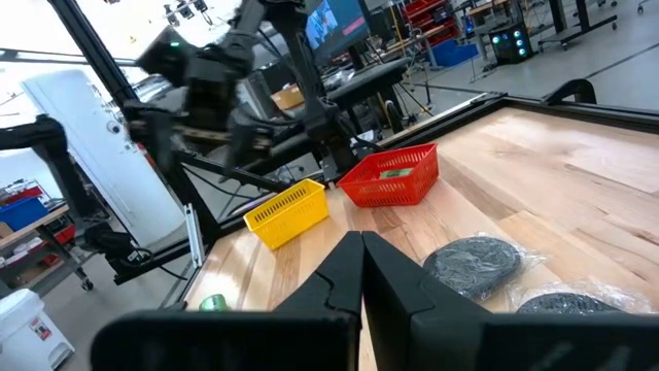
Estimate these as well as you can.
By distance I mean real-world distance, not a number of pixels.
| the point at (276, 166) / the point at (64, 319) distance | 279 centimeters |
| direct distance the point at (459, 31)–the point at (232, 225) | 462 centimeters |
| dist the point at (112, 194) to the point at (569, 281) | 381 centimeters |
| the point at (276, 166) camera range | 110 centimeters |
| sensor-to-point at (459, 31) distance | 438 centimeters |
